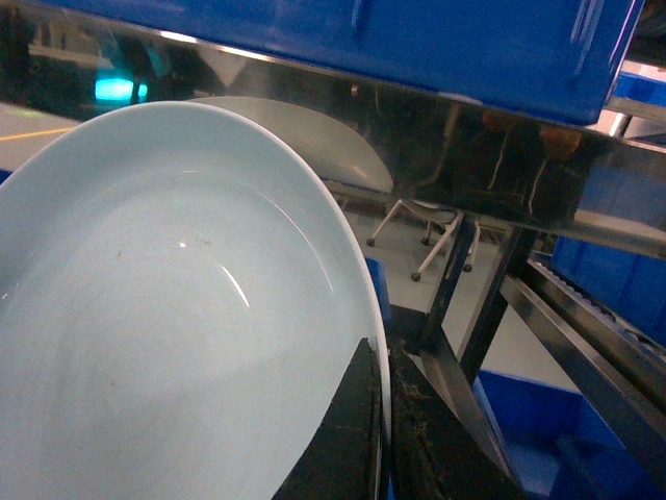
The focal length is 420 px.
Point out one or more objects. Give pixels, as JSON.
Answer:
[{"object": "blue tray", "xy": [533, 410]}]

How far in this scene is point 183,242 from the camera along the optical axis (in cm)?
13.8

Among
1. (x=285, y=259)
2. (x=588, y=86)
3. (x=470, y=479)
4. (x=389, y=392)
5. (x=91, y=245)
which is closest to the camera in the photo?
(x=470, y=479)

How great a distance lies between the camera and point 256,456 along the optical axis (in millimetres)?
113

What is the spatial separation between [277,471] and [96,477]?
61mm

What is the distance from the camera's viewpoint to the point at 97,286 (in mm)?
143

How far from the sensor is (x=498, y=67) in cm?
18.2

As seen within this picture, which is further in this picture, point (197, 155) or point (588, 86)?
point (588, 86)

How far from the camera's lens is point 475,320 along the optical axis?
0.96m

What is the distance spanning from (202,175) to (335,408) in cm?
9.2

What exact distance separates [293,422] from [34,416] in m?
0.09

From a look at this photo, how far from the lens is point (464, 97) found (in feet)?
0.61

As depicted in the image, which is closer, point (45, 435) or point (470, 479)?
point (470, 479)

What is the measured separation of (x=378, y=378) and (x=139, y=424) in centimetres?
8.5

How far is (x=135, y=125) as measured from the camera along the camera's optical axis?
0.13 meters

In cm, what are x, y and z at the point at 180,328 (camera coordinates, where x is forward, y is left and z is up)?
(12.9, 4.9, -2.1)

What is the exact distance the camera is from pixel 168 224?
140 mm

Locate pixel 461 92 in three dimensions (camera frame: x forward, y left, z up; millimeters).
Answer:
(186, -55, 75)
